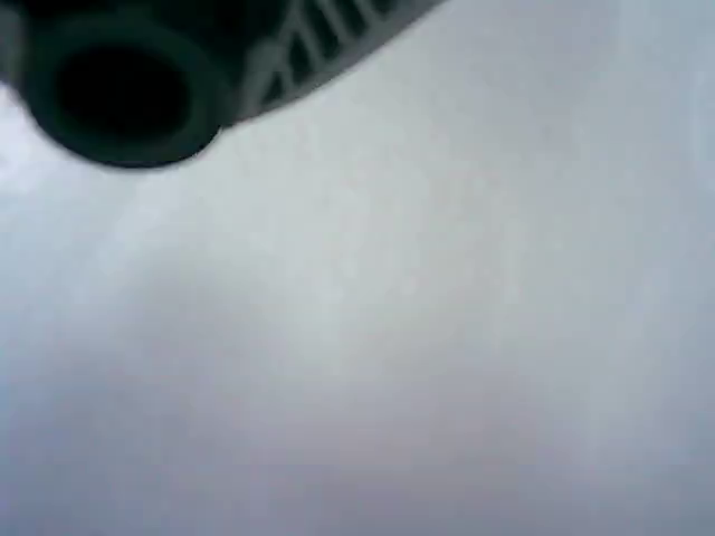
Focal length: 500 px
The z-distance from the camera to the point at (594, 94) is six inches.
The image puts the point at (584, 85) at a depth of six inches.
